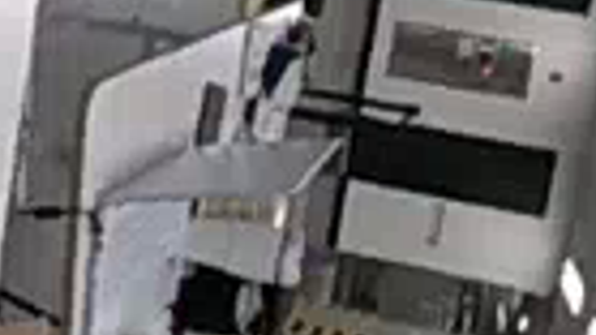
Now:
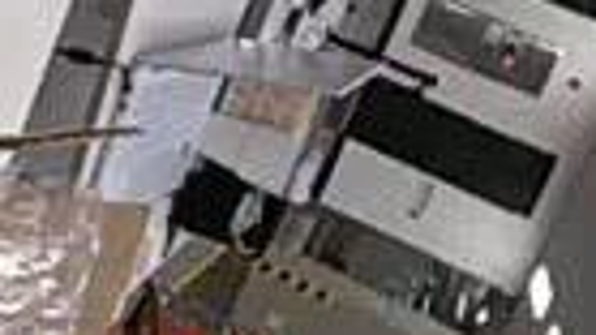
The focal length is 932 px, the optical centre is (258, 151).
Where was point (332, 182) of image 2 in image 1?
[344, 227]
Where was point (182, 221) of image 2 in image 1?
[188, 325]
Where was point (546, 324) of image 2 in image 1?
[586, 318]
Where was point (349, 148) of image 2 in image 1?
[353, 189]
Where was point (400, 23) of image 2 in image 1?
[373, 60]
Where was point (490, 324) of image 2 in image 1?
[533, 329]
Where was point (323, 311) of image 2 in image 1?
out of view
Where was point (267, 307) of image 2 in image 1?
out of view
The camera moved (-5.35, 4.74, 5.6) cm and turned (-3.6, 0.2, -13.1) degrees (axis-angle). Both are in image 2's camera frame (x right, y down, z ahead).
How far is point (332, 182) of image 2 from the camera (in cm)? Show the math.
Match in image 1: (344, 227)
Lens distortion: small
With the camera's turn undone = (344, 227) rotated by (3.6, -0.2, 13.1) degrees = (328, 186)
Parallax in x = 328 - 332 = -4 px, too small to triangulate
Estimated depth ≈ 1097.4 cm
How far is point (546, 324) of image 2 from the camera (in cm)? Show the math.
Match in image 1: (586, 318)
Lens distortion: small
With the camera's turn undone = (586, 318) rotated by (3.6, -0.2, 13.1) degrees = (539, 327)
Parallax in x = 539 - 546 = -7 px, too small to triangulate
Estimated depth ≈ 855.1 cm
